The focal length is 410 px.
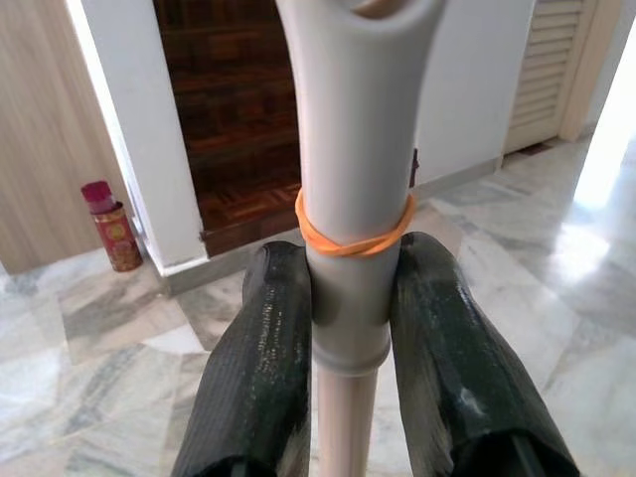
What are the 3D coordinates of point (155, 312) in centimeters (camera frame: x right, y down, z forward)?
(-50.9, 23.1, 124.2)

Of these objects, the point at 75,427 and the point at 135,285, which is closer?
the point at 75,427

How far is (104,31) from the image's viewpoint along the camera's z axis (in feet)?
2.95

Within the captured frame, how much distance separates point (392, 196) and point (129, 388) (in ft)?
3.70

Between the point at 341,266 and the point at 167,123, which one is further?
the point at 167,123

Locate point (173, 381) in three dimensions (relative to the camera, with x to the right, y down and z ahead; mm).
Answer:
(-375, 364, 1026)

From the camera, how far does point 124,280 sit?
4.545 feet

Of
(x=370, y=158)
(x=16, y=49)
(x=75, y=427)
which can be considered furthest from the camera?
(x=16, y=49)

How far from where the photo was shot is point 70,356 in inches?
43.67

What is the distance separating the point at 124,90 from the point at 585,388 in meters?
1.34

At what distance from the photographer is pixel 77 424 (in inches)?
36.96

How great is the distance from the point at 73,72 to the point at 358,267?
149.0 cm

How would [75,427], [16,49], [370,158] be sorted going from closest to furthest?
[370,158] < [75,427] < [16,49]

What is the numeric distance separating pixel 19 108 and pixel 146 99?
0.54m

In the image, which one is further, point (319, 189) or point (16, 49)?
point (16, 49)

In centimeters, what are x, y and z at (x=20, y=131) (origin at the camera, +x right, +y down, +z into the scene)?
(-93.6, -32.8, 125.8)

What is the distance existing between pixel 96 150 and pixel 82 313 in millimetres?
551

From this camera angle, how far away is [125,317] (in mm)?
1231

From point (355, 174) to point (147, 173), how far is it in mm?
1134

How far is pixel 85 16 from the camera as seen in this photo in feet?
2.86

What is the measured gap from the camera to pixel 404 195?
0.249ft

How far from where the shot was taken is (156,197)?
113.0 cm

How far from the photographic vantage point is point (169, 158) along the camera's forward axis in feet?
3.60
